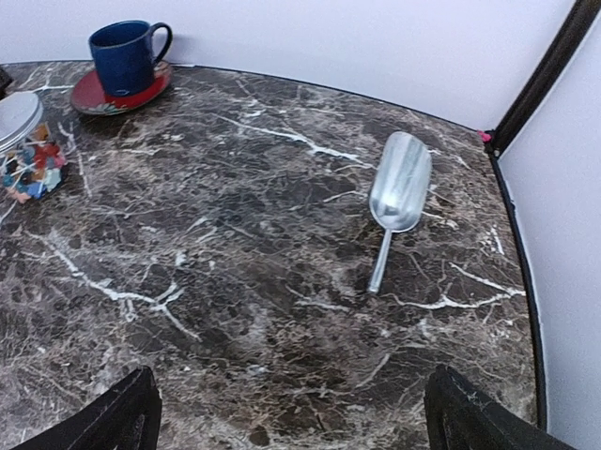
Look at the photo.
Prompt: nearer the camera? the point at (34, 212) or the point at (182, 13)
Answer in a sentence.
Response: Between the point at (34, 212) and the point at (182, 13), the one that comes first in depth is the point at (34, 212).

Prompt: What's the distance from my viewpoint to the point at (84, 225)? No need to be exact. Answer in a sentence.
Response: By my estimate, the point at (84, 225) is 28 centimeters from the camera.

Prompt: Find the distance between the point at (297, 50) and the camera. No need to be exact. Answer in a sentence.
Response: Along the camera's viewing axis, the point at (297, 50) is 44 centimeters out.

